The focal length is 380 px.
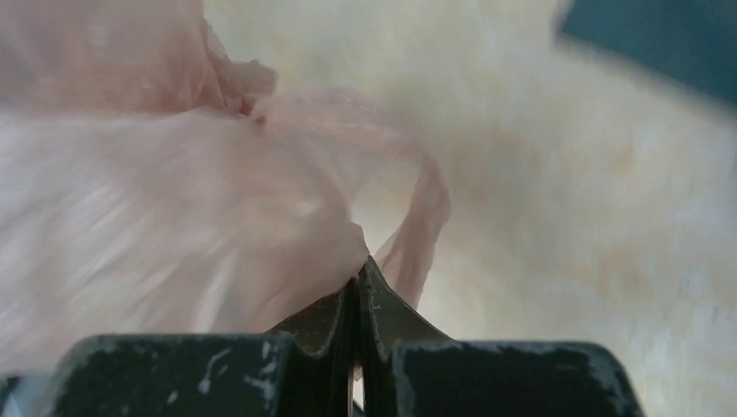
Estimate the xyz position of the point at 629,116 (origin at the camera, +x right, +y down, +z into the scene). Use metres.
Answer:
(0.172, -0.062, 0.245)

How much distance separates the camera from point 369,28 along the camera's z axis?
35.0 cm

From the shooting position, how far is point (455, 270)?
0.294 meters

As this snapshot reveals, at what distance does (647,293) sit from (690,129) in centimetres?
10.5

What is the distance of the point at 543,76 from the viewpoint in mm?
273

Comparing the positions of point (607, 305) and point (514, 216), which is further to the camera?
point (514, 216)

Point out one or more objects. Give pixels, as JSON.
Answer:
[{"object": "film", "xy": [173, 217]}]

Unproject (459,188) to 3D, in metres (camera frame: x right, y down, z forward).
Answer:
(0.072, -0.018, 0.298)

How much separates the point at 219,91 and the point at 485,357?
0.168 meters

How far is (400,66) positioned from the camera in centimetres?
33.1

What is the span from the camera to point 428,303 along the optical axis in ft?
0.992

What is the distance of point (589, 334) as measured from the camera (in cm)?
24.7

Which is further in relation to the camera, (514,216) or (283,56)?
(283,56)

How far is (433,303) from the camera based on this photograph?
0.300 metres

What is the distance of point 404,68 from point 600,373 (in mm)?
329

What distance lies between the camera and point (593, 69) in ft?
0.846

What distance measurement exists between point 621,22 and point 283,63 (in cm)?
30.3
